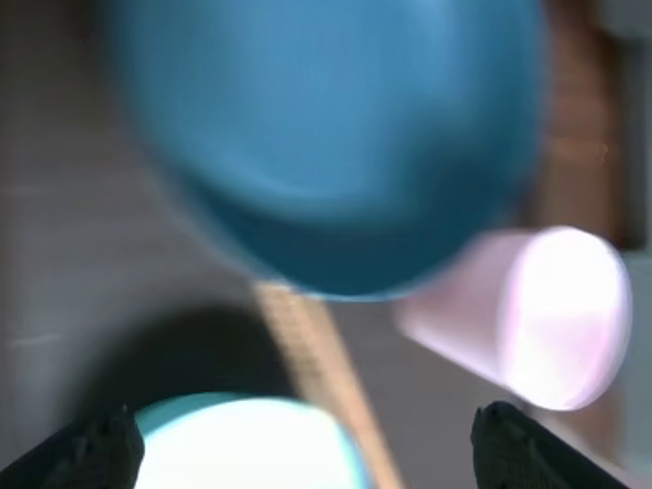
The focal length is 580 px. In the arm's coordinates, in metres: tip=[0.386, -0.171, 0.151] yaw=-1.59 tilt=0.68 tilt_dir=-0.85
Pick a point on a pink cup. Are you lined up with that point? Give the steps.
Pink cup: pixel (523, 315)
Where the gripper would land if it went straight down: (99, 304)
Gap right in the image ≈ 0.145 m
Gap up in the image ≈ -0.002 m
Image right, in the arm's axes = (cos(yaw), sin(yaw)) = (cos(-1.59), sin(-1.59)) = (-0.019, -1.000)
Image up, in the arm's axes = (-sin(yaw), cos(yaw)) = (1.000, -0.019)
Move = gap right × image right + gap up × image up = 0.145 × (-0.019, -1.000) + (-0.002) × (1.000, -0.019) = (-0.005, -0.145) m
Target = tip + move = (0.386, -0.171) + (-0.005, -0.145) = (0.381, -0.316) m
Length of the move = √((-0.005)² + (-0.145)²) = 0.145 m
Lined up (within 0.02 m)? 0.145 ≥ 0.02, so no
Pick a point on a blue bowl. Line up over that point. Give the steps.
Blue bowl: pixel (324, 41)
Where the gripper would land if it went straight down: (99, 304)
Gap right in the image ≈ 0.101 m
Gap up in the image ≈ 0.120 m
Image right, in the arm's axes = (cos(yaw), sin(yaw)) = (cos(-1.59), sin(-1.59)) = (-0.019, -1.000)
Image up, in the arm's axes = (-sin(yaw), cos(yaw)) = (1.000, -0.019)
Move = gap right × image right + gap up × image up = 0.101 × (-0.019, -1.000) + 0.120 × (1.000, -0.019) = (0.118, -0.103) m
Target = tip + move = (0.386, -0.171) + (0.118, -0.103) = (0.504, -0.274) m
Length of the move = √(0.118² + (-0.103)²) = 0.157 m
Lined up already (within 0.02 m)? 0.157 ≥ 0.02, so no
